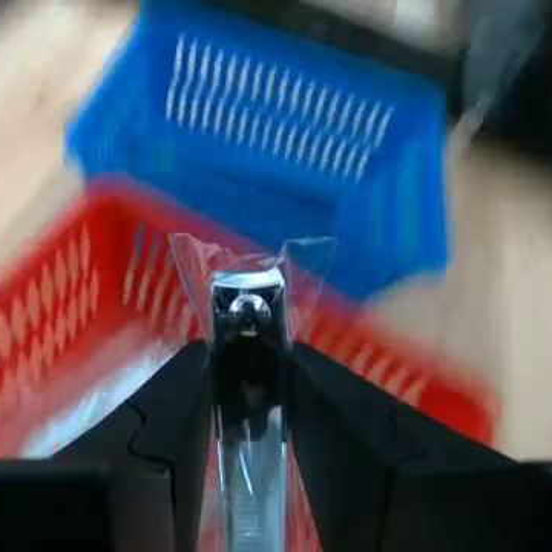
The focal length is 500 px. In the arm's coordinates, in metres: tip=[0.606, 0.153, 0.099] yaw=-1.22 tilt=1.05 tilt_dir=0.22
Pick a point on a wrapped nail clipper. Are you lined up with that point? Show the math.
Wrapped nail clipper: at (246, 331)
Spot straight below the gripper: (250, 366)
Error right in the image ~ -0.006 m
Error up in the image ~ -0.003 m
Image right, in the arm's axes = (cos(yaw), sin(yaw)) = (cos(-1.22), sin(-1.22)) = (0.344, -0.939)
Image up, in the arm's axes = (-sin(yaw), cos(yaw)) = (0.939, 0.344)
Move = error right * image right + error up * image up = -0.006 * (0.344, -0.939) + (-0.003) * (0.939, 0.344) = (-0.005, 0.005) m
New position = tip + move = (0.606, 0.153) + (-0.005, 0.005) = (0.601, 0.158) m
Distance to move = sqrt((-0.005)**2 + 0.005**2) = 0.007 m
Lined up (within 0.02 m)? 0.007 < 0.02, so yes
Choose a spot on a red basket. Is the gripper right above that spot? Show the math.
Red basket: at (42, 345)
Spot straight below the gripper: (250, 366)
Error right in the image ~ -0.056 m
Error up in the image ~ 0.039 m
Image right, in the arm's axes = (cos(yaw), sin(yaw)) = (cos(-1.22), sin(-1.22)) = (0.344, -0.939)
Image up, in the arm's axes = (-sin(yaw), cos(yaw)) = (0.939, 0.344)
Move = error right * image right + error up * image up = -0.056 * (0.344, -0.939) + 0.039 * (0.939, 0.344) = (0.017, 0.066) m
New position = tip + move = (0.606, 0.153) + (0.017, 0.066) = (0.623, 0.219) m
Distance to move = sqrt(0.017**2 + 0.066**2) = 0.068 m
Lined up (within 0.02 m)? 0.068 >= 0.02, so no
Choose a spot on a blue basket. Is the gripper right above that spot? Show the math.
Blue basket: at (264, 131)
Spot straight below the gripper: (250, 366)
Error right in the image ~ 0.035 m
Error up in the image ~ 0.179 m
Image right, in the arm's axes = (cos(yaw), sin(yaw)) = (cos(-1.22), sin(-1.22)) = (0.344, -0.939)
Image up, in the arm's axes = (-sin(yaw), cos(yaw)) = (0.939, 0.344)
Move = error right * image right + error up * image up = 0.035 * (0.344, -0.939) + 0.179 * (0.939, 0.344) = (0.180, 0.029) m
New position = tip + move = (0.606, 0.153) + (0.180, 0.029) = (0.786, 0.182) m
Distance to move = sqrt(0.180**2 + 0.029**2) = 0.182 m
Lined up (within 0.02 m)? 0.182 >= 0.02, so no
